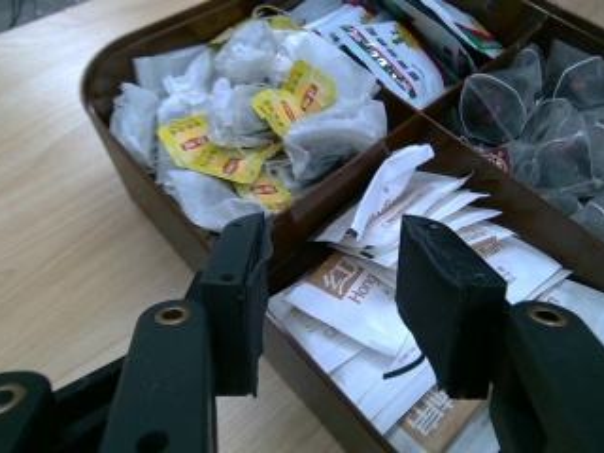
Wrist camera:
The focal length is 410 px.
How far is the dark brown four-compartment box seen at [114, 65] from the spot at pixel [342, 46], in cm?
12.2 cm

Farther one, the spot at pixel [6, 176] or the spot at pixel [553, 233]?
the spot at pixel [6, 176]

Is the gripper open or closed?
Open

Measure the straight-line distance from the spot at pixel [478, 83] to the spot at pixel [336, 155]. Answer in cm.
8.4 cm

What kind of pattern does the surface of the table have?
Light wood grain

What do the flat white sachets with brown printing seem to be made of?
They seem to be made of paper.

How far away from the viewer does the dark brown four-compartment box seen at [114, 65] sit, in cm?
20.5 cm

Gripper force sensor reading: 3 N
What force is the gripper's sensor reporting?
The gripper's force sensor is reporting 3 N.

